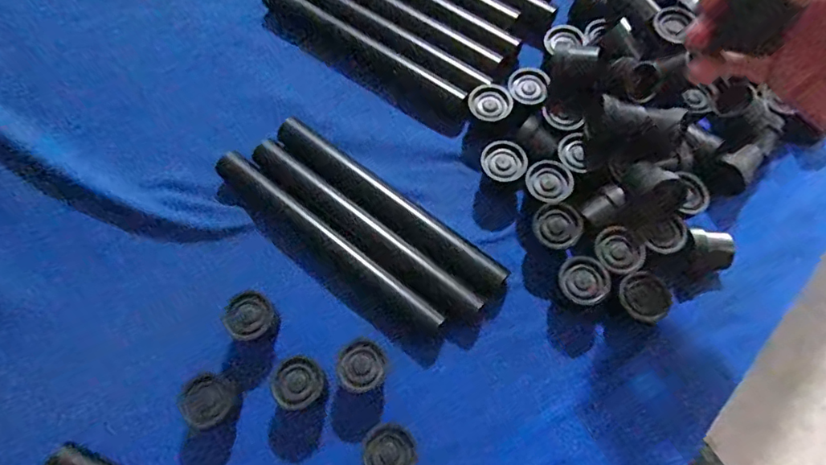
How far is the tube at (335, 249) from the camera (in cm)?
39.2
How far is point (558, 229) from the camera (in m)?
0.365
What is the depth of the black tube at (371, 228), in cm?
39.4
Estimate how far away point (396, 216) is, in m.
0.392
